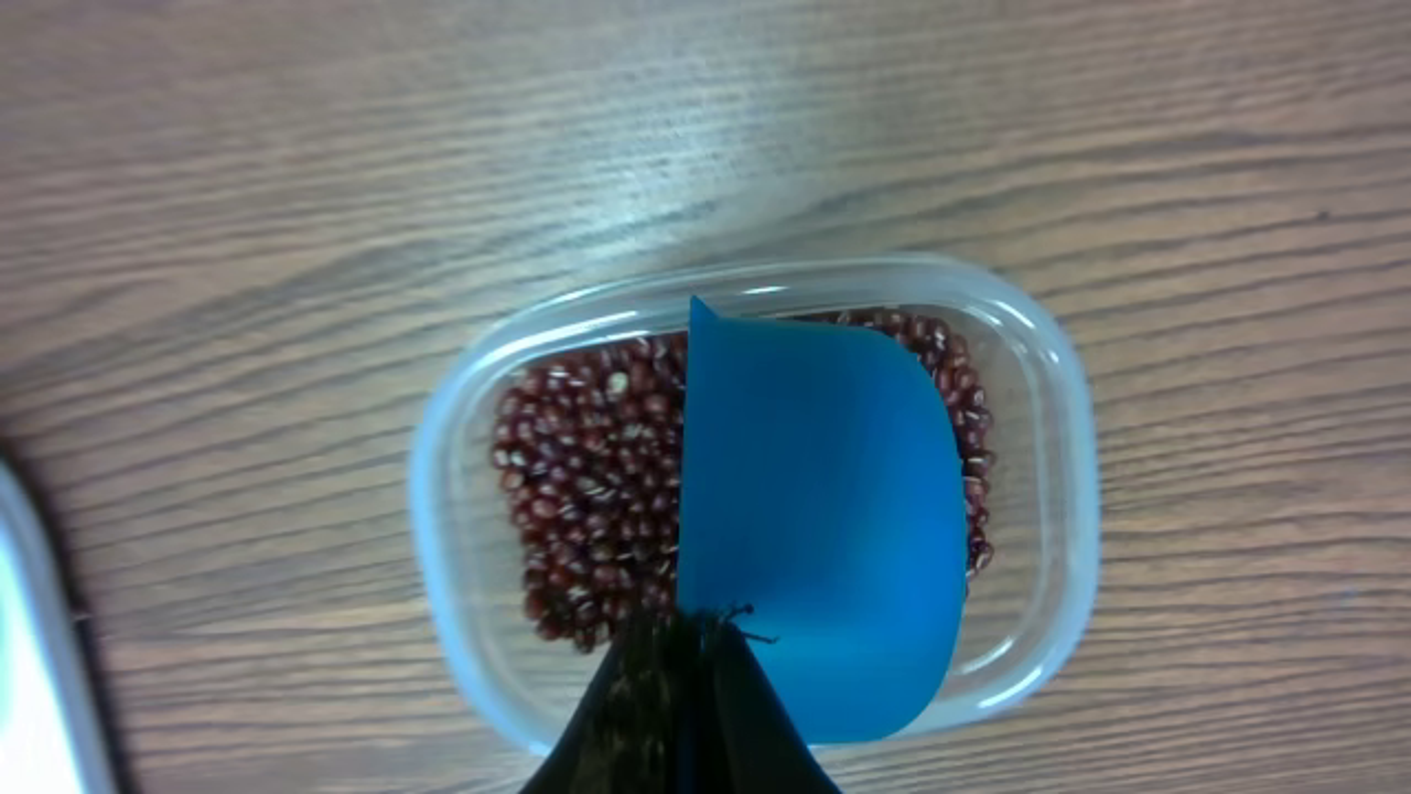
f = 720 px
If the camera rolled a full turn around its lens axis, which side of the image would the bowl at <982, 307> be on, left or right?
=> Right.
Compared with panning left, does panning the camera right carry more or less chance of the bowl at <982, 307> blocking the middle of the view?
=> More.
